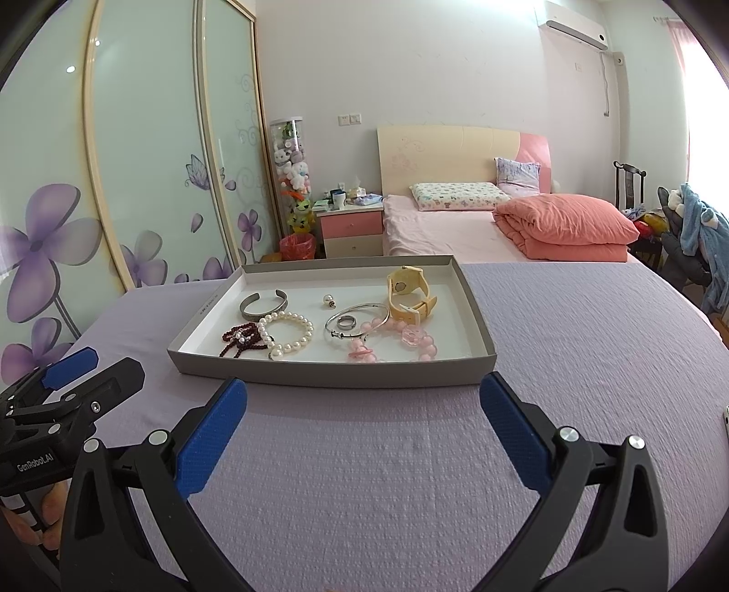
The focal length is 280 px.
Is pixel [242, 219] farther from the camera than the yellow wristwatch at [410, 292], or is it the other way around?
Pixel [242, 219].
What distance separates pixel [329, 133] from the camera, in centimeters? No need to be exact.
About 191 centimeters.
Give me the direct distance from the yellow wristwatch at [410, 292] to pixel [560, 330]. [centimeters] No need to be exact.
About 20 centimeters.
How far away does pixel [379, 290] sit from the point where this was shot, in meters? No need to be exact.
About 0.37 meters.
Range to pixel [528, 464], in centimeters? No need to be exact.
About 6 centimeters.
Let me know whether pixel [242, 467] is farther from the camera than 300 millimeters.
No.
